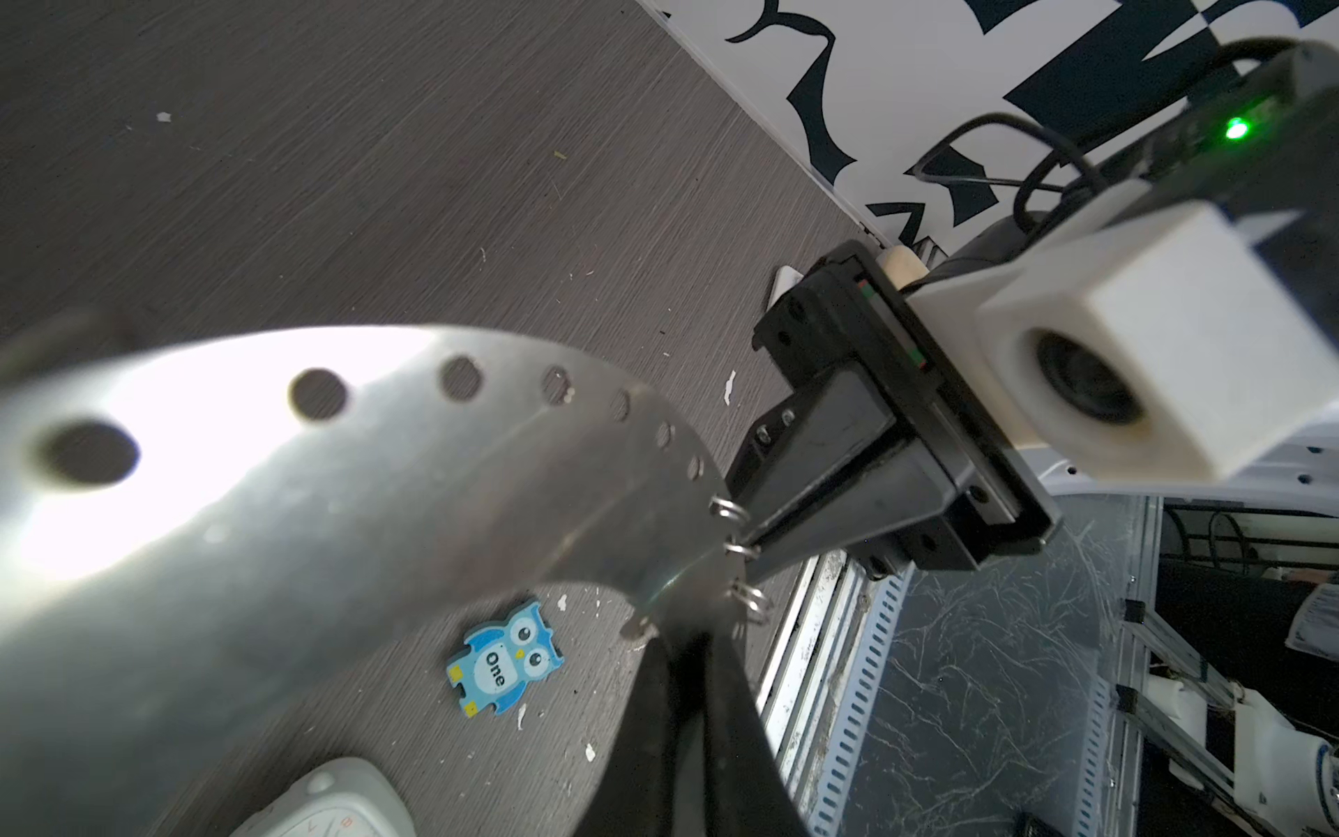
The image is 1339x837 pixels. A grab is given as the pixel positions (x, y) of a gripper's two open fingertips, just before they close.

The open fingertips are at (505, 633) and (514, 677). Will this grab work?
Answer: No

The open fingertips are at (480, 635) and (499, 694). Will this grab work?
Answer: No

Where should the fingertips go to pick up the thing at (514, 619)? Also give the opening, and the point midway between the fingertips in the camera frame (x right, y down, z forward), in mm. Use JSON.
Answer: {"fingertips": [[485, 603], [524, 707]], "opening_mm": 76, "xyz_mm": [-132, 174, 340]}

